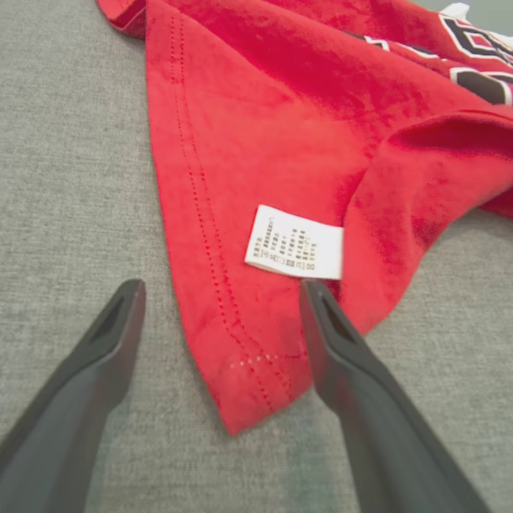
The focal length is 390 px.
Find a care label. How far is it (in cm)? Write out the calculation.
Location: (295, 242)
Endpoints: (252, 233), (341, 259)
Size in pixels = √((341 − 252)² + (259 − 233)²) = 93 px
True size ≈ 3.1 cm
Depth = focal length × true size / size in pixels = 390 × 3.1 / 93 = 13.0 cm
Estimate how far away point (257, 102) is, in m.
0.17
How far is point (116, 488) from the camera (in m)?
0.09
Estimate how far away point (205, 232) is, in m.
0.13
